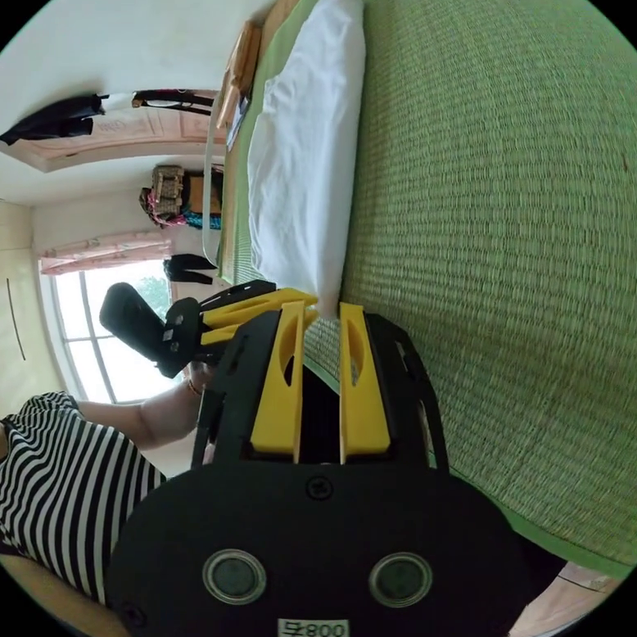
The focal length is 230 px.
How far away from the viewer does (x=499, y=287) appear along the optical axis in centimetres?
11.0

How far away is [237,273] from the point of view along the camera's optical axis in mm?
779

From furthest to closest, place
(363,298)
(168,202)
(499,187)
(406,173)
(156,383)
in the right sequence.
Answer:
1. (156,383)
2. (168,202)
3. (363,298)
4. (406,173)
5. (499,187)

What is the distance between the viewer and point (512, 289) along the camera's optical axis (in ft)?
0.340

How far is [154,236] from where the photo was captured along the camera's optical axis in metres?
2.645

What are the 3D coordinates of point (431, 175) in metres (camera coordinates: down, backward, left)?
(-0.105, -0.138, -0.083)

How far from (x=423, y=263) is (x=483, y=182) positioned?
73 millimetres

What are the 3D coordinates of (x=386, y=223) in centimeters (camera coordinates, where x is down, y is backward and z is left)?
(-8.3, -18.6, -5.9)

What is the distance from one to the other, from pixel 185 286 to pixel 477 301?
12.492ft

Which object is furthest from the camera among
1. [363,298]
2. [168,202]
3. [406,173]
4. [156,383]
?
[156,383]

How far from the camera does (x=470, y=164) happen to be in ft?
0.360

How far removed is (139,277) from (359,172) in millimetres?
3964

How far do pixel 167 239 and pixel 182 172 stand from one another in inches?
45.59

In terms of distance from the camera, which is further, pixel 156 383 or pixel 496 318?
pixel 156 383

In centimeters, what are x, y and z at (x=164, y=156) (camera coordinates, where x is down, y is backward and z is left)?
(-163.3, -167.5, 158.4)

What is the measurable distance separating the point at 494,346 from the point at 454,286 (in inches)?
1.89

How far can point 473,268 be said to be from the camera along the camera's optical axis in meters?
0.125

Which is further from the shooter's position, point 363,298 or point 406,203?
point 363,298

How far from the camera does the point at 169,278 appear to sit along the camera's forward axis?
3.010 m

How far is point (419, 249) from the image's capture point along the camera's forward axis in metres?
0.160

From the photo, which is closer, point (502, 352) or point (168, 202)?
point (502, 352)

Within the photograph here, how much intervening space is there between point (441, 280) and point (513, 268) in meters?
0.053

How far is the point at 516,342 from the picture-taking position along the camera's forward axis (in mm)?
103
